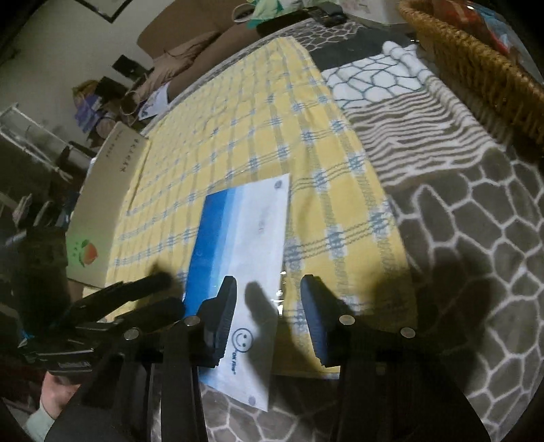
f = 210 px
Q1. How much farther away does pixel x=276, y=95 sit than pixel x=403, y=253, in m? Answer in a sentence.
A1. How much farther pixel x=276, y=95 is than pixel x=403, y=253 from the camera: 0.121 meters.

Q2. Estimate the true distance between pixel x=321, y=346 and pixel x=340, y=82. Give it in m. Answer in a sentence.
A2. A string stretched from pixel x=321, y=346 to pixel x=340, y=82 would measure 0.228 meters.

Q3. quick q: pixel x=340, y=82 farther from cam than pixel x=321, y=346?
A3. yep

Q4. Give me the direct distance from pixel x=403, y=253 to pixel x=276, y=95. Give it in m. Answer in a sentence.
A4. Measured point to point, pixel x=403, y=253 and pixel x=276, y=95 are 0.216 meters apart.

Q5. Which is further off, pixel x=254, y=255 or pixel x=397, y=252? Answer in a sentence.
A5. Of pixel x=254, y=255 and pixel x=397, y=252, the camera is farther from pixel x=254, y=255.

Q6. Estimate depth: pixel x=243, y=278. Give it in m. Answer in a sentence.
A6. Pixel x=243, y=278 sits 0.143 meters from the camera.

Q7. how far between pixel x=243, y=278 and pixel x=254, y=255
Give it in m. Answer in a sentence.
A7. The distance from pixel x=243, y=278 to pixel x=254, y=255 is 0.018 meters.

